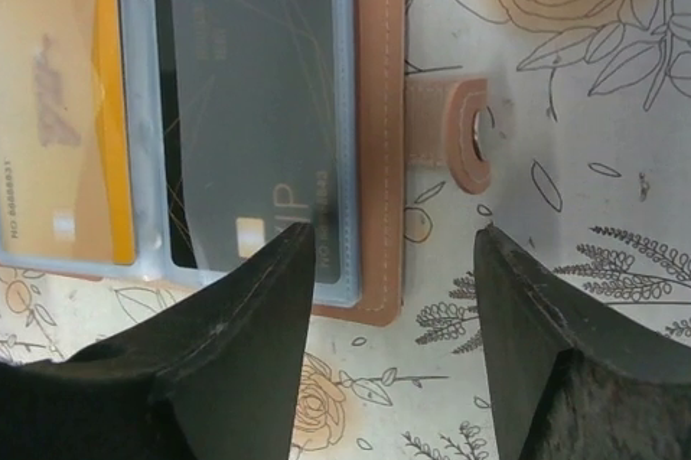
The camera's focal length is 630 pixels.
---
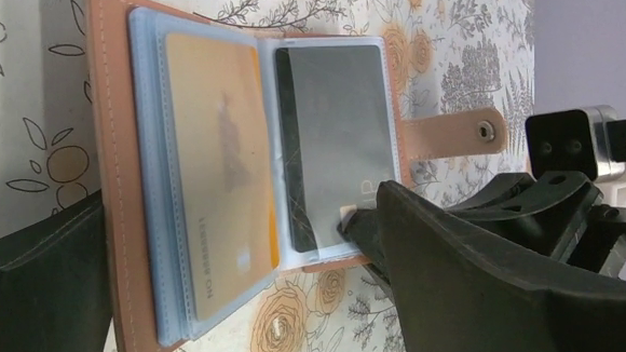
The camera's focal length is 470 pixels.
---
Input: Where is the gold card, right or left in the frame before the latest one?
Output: left
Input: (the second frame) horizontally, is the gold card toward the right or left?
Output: left
